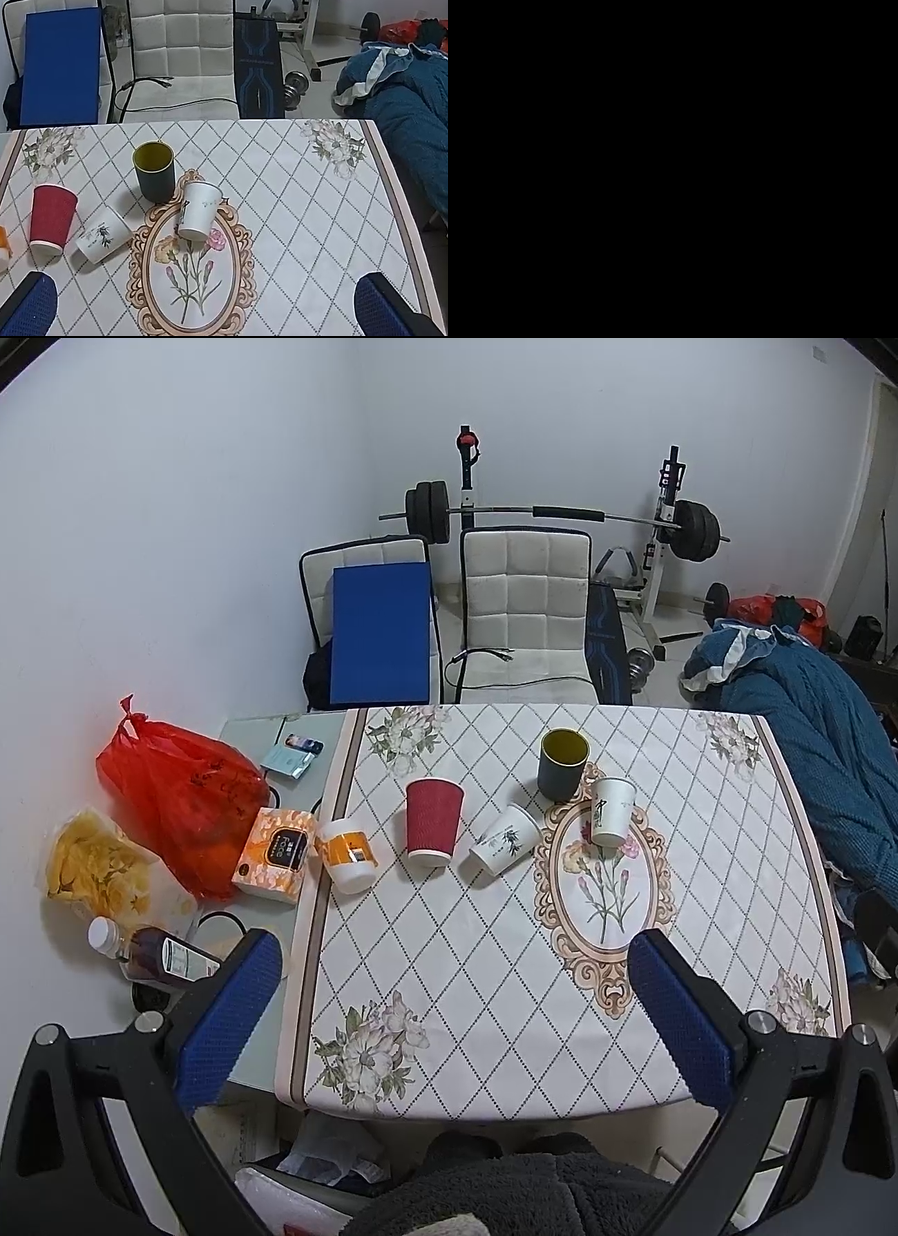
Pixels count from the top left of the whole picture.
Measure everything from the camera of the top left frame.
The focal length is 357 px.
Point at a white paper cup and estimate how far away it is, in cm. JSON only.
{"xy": [199, 209], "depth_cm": 63.3}
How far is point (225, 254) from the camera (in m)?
0.644
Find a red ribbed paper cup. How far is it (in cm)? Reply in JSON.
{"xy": [52, 218], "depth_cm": 62.0}
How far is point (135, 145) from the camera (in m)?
0.813
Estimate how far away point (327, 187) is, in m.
0.741
